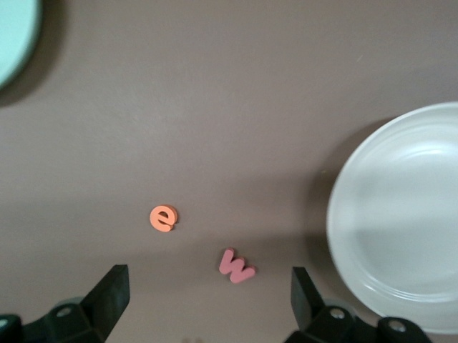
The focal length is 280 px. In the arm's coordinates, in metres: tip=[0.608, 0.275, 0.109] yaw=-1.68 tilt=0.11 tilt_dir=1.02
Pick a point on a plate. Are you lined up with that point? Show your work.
Plate: at (391, 224)
Going straight down, the gripper lands at: (230, 225)
Gap right in the image ≈ 0.150 m
Gap up in the image ≈ 0.004 m
Image right, in the arm's axes = (cos(yaw), sin(yaw)) = (cos(-1.68), sin(-1.68)) = (-0.109, -0.994)
Image up, in the arm's axes = (-sin(yaw), cos(yaw)) = (0.994, -0.109)
Move = gap right * image right + gap up * image up = 0.150 * (-0.109, -0.994) + 0.004 * (0.994, -0.109) = (-0.012, -0.150) m
New position = tip + move = (0.608, 0.275) + (-0.012, -0.150) = (0.596, 0.125) m
Distance to move = sqrt((-0.012)^2 + (-0.150)^2) = 0.150 m
Lined up (within 0.02 m)? 0.150 >= 0.02, so no
